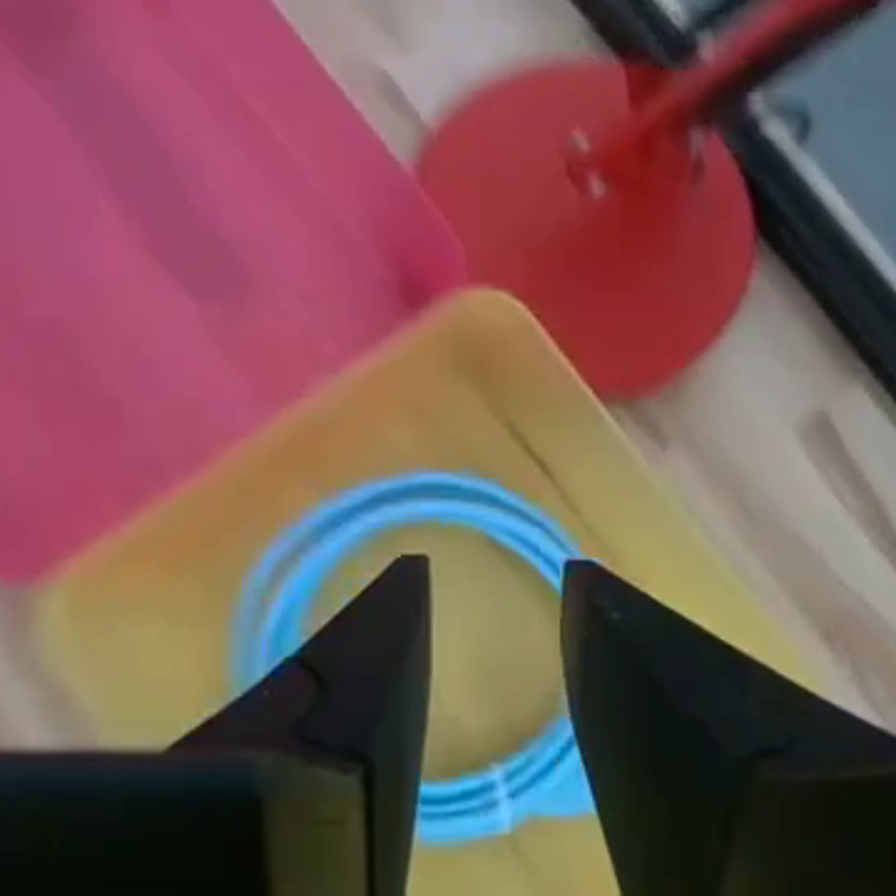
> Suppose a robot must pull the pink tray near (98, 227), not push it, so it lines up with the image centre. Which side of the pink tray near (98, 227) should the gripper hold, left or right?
right
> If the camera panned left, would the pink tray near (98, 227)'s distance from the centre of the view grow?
no
